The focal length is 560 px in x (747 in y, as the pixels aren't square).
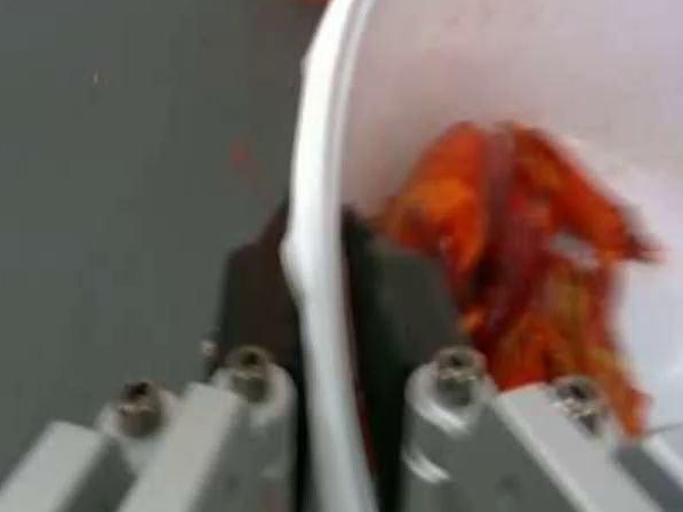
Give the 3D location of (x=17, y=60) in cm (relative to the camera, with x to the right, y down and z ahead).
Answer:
(-11.4, -5.2, 18.1)

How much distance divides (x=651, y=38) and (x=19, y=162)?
204mm

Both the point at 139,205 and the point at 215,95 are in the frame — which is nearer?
the point at 139,205

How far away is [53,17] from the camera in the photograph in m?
0.193

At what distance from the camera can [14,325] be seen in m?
0.146

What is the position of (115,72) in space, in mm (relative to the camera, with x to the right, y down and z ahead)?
(-83, -50, 193)

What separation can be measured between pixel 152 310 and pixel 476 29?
116mm

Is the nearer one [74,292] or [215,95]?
[74,292]

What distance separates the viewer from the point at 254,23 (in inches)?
8.95

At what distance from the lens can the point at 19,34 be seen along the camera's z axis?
7.31 inches

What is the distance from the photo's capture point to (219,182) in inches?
7.46

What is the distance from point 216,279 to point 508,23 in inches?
4.25

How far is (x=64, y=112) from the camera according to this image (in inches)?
7.04

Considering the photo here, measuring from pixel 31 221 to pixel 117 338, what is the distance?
0.040 m

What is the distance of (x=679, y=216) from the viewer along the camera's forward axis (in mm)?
207

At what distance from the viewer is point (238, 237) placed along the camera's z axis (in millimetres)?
183

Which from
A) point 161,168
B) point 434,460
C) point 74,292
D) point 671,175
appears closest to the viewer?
point 434,460

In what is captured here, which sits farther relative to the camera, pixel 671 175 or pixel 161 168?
pixel 671 175

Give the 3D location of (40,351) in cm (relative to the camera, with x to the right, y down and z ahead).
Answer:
(-8.4, 2.0, 14.6)

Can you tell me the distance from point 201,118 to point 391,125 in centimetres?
7.5

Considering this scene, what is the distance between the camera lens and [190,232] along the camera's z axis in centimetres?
17.7

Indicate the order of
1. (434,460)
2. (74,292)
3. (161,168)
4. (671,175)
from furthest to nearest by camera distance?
1. (671,175)
2. (161,168)
3. (74,292)
4. (434,460)

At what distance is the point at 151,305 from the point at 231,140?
5.9cm
